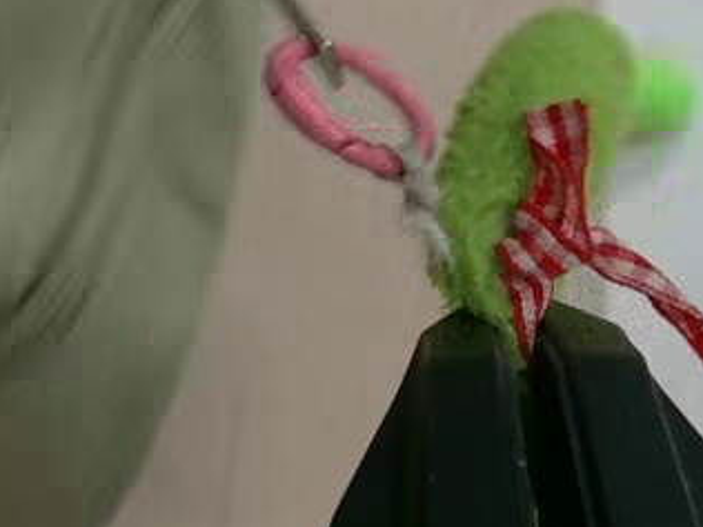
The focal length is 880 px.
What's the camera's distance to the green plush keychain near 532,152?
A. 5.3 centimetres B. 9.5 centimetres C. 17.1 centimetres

B.

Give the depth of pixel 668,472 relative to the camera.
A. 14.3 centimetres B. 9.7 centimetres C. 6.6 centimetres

C.

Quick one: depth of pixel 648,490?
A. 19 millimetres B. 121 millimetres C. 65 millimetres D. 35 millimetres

C.

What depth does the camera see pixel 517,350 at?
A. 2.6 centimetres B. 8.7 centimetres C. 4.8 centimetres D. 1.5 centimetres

B.

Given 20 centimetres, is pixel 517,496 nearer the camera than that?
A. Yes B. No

A.

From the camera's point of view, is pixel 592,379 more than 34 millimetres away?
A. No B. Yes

B.

